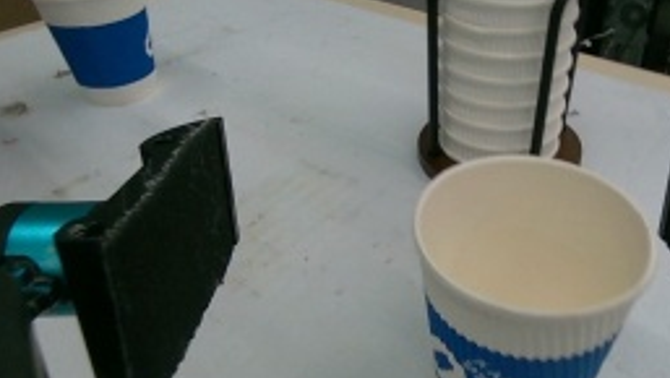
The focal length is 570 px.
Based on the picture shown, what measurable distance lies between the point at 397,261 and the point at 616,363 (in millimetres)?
117

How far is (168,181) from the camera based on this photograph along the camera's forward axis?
3.36 inches

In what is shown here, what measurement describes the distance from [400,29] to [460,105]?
267 millimetres

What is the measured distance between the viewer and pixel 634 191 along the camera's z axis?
1.070ft

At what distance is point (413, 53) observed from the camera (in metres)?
0.518

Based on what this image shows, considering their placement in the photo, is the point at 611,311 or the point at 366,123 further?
the point at 366,123

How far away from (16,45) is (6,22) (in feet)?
4.758

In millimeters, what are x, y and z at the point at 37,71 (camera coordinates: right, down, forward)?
(-267, -107, 548)

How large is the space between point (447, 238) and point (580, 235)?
4.8cm

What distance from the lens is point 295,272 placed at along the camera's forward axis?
0.302 m

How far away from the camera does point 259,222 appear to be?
0.338 metres

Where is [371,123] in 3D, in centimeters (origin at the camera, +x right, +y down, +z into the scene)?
(2.8, -4.8, 41.9)

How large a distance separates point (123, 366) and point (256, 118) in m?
0.375

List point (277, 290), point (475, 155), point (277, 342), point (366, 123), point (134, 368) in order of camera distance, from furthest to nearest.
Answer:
point (366, 123) > point (475, 155) > point (277, 290) > point (277, 342) > point (134, 368)

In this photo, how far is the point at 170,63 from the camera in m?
0.540

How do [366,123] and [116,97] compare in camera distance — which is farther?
[116,97]

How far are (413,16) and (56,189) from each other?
0.379 meters

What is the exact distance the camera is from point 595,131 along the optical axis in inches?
15.09

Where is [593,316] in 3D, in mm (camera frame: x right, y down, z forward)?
(71, 35, 148)

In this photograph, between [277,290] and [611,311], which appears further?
[277,290]

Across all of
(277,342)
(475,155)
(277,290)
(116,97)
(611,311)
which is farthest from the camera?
(116,97)

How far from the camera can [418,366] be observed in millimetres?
247

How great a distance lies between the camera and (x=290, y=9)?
639 mm
